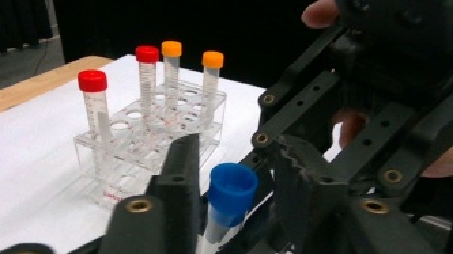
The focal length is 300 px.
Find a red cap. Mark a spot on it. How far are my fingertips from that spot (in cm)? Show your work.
Where the fingertips would meet: at (235, 169), depth ≈ 11.4 cm
Red cap: at (91, 78), depth ≈ 21.8 cm
Ahead = object depth - fingertip depth = 21.8 - 11.4 = 10.4 cm
Right of the fingertips ≈ -9.8 cm
Down from the fingertips ≈ -6.1 cm
Total distance = sqrt(ahead^2 + right^2 + down^2) = sqrt(10.4^2 + (-9.8)^2 + (-6.1)^2) = 15.5 cm
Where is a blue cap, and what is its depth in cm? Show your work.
Position in the image: (233, 186)
Edge pixels: (228, 226), (236, 163)
Span in pixels = sqrt((236 - 228)^2 + (226 - 163)^2) = 64 px
Physical span ≈ 2.3 cm
Distance from the camera = focal length * physical span / span in pixels = 300 * 2.3 / 64 = 10.8 cm
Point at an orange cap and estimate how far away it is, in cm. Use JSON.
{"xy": [214, 57], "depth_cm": 30.0}
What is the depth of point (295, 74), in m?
0.142
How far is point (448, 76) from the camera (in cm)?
10.9
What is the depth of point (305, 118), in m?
0.136
